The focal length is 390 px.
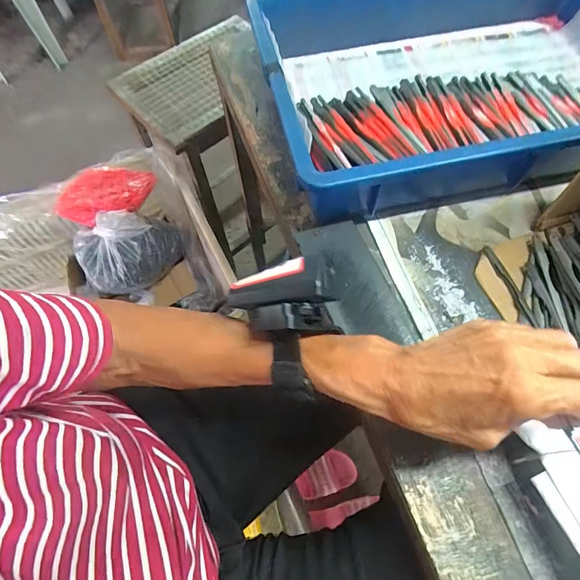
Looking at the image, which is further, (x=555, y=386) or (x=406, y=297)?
(x=406, y=297)

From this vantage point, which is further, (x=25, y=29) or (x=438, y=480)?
(x=25, y=29)

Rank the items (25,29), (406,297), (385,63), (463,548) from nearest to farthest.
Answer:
(463,548)
(406,297)
(385,63)
(25,29)

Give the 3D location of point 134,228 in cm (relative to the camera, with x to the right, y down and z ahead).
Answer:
(-29.1, -11.5, 72.2)

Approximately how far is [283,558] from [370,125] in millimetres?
417

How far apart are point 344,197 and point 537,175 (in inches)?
8.39

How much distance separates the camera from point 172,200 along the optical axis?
2.641 feet

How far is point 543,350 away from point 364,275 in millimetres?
162

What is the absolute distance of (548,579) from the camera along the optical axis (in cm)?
25.2

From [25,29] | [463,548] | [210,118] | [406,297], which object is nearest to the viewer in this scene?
[463,548]

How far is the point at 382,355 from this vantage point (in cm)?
23.6

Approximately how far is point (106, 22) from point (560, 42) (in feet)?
3.864

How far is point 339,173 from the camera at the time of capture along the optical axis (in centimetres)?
31.3

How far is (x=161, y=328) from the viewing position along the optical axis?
0.888ft

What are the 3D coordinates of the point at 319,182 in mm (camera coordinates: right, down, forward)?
(24, -86, 309)

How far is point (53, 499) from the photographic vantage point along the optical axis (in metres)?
0.231

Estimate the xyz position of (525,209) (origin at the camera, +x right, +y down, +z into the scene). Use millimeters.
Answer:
(230, -78, 378)

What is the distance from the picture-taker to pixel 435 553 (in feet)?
0.858

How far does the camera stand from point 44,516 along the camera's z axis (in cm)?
22.3

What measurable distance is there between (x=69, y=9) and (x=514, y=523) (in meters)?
1.763

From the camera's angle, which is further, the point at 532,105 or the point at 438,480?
the point at 532,105

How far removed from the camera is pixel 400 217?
379 millimetres

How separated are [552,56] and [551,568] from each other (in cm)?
54.4
